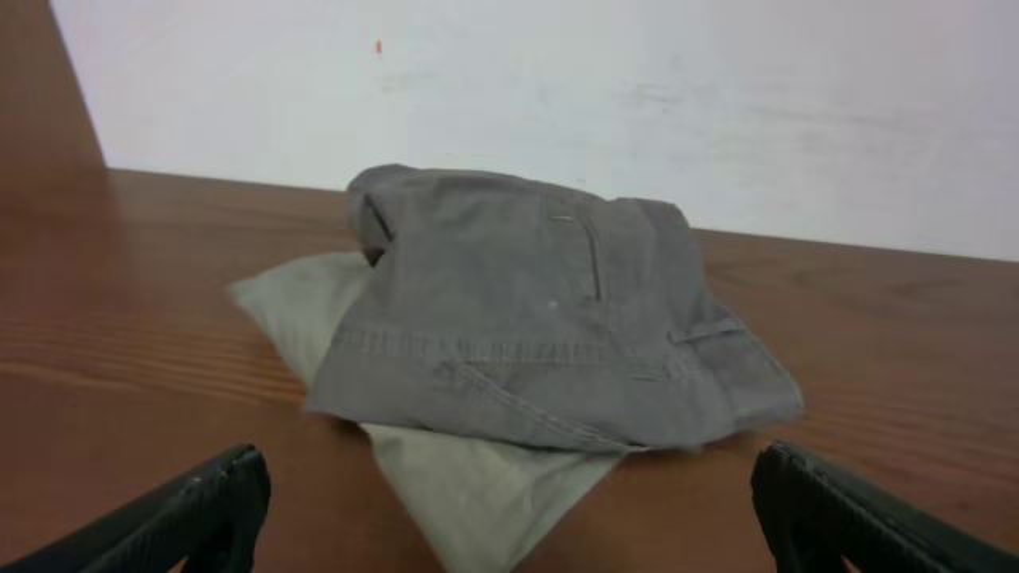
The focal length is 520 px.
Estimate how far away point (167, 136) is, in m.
0.602
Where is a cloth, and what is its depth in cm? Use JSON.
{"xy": [535, 333], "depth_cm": 25.7}
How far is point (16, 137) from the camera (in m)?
0.536
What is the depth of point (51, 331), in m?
0.369
